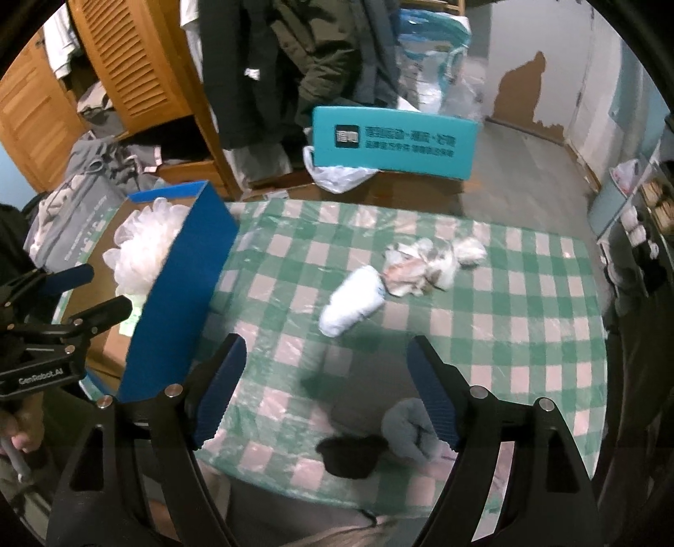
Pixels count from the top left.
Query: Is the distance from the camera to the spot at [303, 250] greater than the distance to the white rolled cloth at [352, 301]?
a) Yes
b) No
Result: a) Yes
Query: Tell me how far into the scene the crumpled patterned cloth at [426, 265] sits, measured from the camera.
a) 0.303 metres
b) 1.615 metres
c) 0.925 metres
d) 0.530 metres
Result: a) 0.303 metres
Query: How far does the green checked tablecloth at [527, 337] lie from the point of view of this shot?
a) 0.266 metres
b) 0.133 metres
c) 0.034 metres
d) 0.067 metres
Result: a) 0.266 metres
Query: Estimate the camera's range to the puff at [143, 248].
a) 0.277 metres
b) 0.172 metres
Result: a) 0.277 metres
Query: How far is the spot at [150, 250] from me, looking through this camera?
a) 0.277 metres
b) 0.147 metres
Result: a) 0.277 metres
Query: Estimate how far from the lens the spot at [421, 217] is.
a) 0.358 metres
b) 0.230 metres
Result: a) 0.358 metres
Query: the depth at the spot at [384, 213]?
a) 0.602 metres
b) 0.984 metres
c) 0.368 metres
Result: c) 0.368 metres
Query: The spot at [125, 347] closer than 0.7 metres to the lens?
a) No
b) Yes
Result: b) Yes
